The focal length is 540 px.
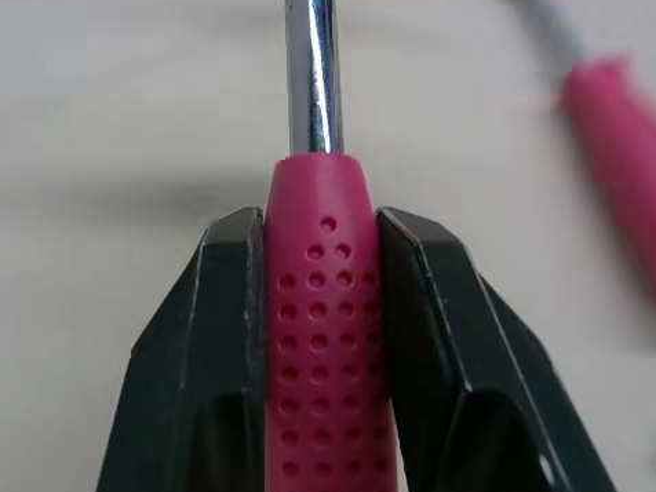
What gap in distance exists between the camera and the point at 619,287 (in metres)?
0.148

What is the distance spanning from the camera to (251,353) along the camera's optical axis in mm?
61

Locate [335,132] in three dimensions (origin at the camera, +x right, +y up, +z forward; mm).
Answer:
(1, 19, 93)

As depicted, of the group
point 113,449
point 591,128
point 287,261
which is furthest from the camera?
point 591,128

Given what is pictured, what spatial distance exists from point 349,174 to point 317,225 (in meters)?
0.011

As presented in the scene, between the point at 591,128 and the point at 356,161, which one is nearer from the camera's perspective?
the point at 356,161

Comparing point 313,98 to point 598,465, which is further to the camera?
point 313,98

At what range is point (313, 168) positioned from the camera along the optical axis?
8.7cm

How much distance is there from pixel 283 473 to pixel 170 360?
0.028 meters

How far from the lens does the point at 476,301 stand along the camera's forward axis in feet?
0.214

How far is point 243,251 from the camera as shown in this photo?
7.1cm

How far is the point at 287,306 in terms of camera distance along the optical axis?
3.12 inches

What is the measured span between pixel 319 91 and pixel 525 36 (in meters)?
0.138

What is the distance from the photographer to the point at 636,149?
5.99 inches

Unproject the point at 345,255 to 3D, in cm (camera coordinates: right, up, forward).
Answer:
(0.2, -0.1, 8.2)

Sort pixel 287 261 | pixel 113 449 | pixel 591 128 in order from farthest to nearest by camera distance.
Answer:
pixel 591 128, pixel 287 261, pixel 113 449

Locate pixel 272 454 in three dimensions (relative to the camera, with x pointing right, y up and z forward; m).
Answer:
(-0.008, -0.030, 0.077)

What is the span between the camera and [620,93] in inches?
6.45

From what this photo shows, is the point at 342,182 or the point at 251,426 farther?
the point at 342,182

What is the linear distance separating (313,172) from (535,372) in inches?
1.74

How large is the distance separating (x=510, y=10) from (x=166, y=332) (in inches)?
7.69

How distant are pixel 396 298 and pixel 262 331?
0.062 feet

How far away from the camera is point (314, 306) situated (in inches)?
3.08
